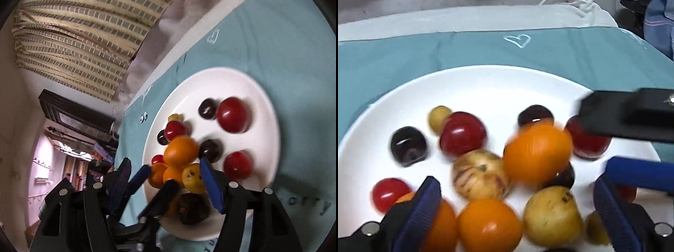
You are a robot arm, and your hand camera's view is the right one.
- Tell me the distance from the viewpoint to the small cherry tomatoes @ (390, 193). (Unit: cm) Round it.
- 14 cm from the camera.
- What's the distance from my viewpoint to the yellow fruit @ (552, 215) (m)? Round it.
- 0.14 m, roughly.
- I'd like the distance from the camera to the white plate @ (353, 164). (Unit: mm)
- That's 157 mm.
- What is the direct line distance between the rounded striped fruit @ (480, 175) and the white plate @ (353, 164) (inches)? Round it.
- About 4 in apart.
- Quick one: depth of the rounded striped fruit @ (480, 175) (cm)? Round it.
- 15 cm.
